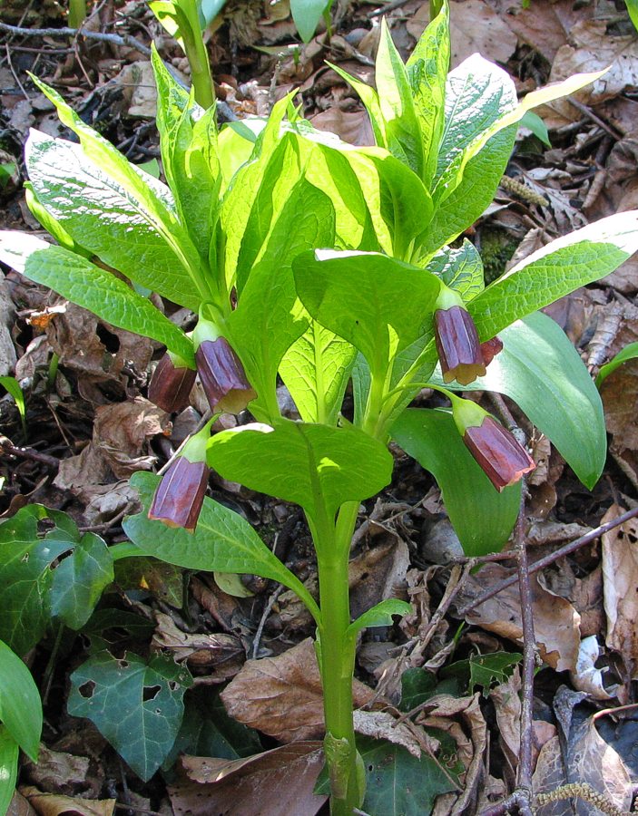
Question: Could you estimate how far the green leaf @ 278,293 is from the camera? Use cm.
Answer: 26.2 centimetres

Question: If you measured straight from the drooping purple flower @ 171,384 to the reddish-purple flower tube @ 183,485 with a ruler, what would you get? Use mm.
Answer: 32 millimetres

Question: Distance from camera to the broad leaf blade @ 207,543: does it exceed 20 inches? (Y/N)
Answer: N

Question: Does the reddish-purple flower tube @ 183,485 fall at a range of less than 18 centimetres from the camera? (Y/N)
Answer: N

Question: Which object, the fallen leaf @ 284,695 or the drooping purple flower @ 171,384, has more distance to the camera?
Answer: the fallen leaf

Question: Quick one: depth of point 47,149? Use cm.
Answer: 28.1 centimetres

